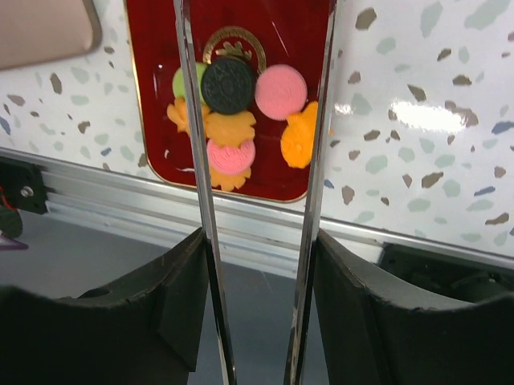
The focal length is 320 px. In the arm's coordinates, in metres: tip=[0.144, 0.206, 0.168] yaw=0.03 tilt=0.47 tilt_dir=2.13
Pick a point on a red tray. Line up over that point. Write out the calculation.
Red tray: pixel (290, 27)
Where the gripper would land: (301, 147)
Gap right in the picture ~ -0.016 m
Gap up in the picture ~ 0.090 m
Picture right, in the arm's axes = (cos(yaw), sin(yaw)) = (cos(0.03), sin(0.03)) = (1.000, 0.030)
Picture up, in the arm's axes = (-sin(yaw), cos(yaw)) = (-0.030, 1.000)
Move = gap right * picture right + gap up * picture up = -0.016 * (1.000, 0.030) + 0.090 * (-0.030, 1.000) = (-0.019, 0.090) m
New position = tip + move = (0.144, 0.206) + (-0.019, 0.090) = (0.125, 0.296) m
Length of the move = sqrt((-0.019)**2 + 0.090**2) = 0.092 m
Lined up before the move (within 0.02 m)? 0.092 >= 0.02, so no
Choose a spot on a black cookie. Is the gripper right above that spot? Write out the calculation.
Black cookie: pixel (227, 84)
Where the gripper would land: (301, 147)
Gap right in the picture ~ -0.064 m
Gap up in the picture ~ 0.048 m
Picture right, in the arm's axes = (cos(yaw), sin(yaw)) = (cos(0.03), sin(0.03)) = (1.000, 0.030)
Picture up, in the arm's axes = (-sin(yaw), cos(yaw)) = (-0.030, 1.000)
Move = gap right * picture right + gap up * picture up = -0.064 * (1.000, 0.030) + 0.048 * (-0.030, 1.000) = (-0.065, 0.046) m
New position = tip + move = (0.144, 0.206) + (-0.065, 0.046) = (0.079, 0.252) m
Length of the move = sqrt((-0.065)**2 + 0.046**2) = 0.080 m
Lined up (within 0.02 m)? 0.080 >= 0.02, so no
